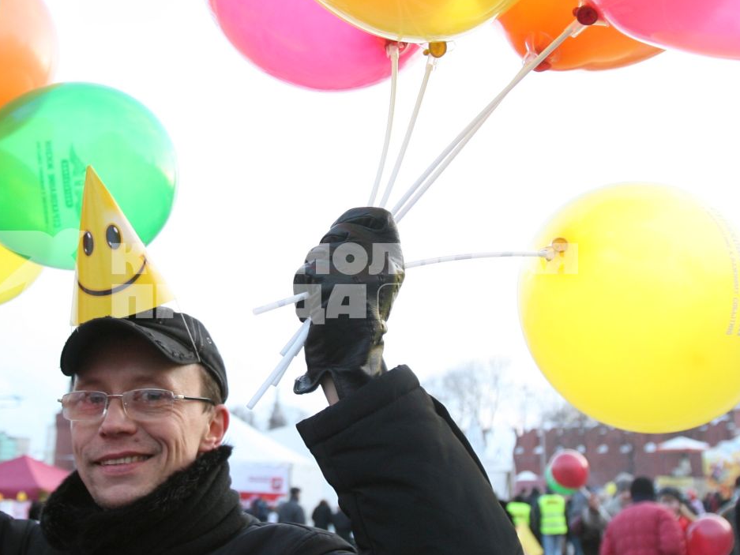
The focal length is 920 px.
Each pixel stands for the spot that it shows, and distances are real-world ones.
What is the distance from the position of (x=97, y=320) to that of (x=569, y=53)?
1.29 metres

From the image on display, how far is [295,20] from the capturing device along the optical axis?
242 centimetres

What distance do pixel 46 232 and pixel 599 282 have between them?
4.79ft

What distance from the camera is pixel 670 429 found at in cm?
239

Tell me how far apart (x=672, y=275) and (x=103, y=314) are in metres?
1.30

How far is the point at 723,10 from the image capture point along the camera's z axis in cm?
174

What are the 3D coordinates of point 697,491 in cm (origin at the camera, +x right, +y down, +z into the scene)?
(1072, 707, 3152)

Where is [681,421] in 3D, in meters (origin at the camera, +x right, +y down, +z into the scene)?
(0.75, 0.35, 2.33)

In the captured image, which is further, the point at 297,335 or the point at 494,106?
the point at 494,106

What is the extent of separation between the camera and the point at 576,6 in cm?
214

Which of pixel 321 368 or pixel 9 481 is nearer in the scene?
pixel 321 368

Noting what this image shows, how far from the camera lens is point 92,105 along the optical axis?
8.45 feet

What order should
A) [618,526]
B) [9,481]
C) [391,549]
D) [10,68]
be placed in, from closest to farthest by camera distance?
1. [391,549]
2. [10,68]
3. [618,526]
4. [9,481]

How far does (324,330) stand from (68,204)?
1215 mm

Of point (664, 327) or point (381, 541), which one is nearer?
point (381, 541)

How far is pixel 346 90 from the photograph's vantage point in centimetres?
267

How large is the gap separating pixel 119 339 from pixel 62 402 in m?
0.18

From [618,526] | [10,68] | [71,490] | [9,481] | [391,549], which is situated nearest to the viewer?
[391,549]

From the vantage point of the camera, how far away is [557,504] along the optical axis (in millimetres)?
18816

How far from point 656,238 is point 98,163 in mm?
1471

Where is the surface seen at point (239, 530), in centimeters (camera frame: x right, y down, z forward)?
(-26, 51, 183)

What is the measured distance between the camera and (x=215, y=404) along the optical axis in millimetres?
1930

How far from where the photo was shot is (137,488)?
1730mm
